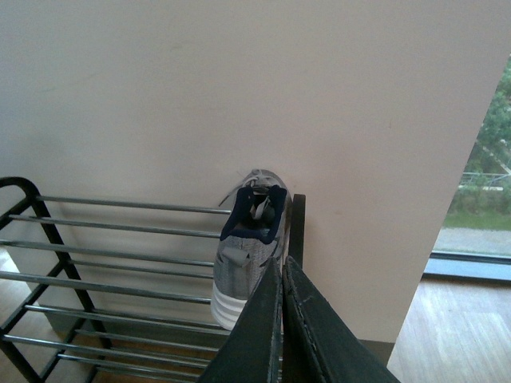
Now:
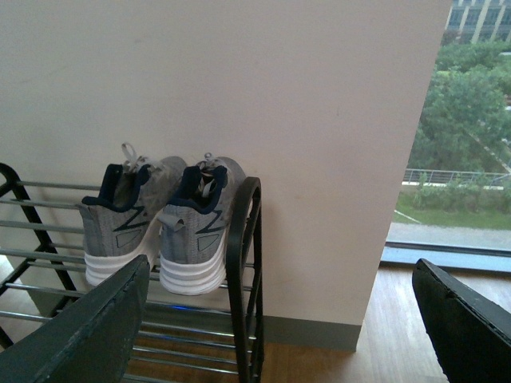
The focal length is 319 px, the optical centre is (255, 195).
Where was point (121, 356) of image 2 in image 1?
on the gripper
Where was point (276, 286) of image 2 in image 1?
hidden
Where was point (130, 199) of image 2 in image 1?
moved
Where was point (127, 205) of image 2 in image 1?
moved
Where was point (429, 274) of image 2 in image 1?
on the gripper
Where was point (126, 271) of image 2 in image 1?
on the gripper
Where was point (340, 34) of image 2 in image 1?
[337, 38]
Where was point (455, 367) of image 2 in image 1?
on the gripper
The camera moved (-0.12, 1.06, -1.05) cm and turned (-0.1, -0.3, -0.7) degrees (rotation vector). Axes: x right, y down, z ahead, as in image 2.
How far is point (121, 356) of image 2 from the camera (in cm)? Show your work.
In image 1: it moves with the camera, so can't triangulate
Estimated depth ≈ 8.3 cm
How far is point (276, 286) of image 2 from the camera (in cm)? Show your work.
In image 1: hidden, so can't triangulate
Estimated depth ≈ 68.4 cm
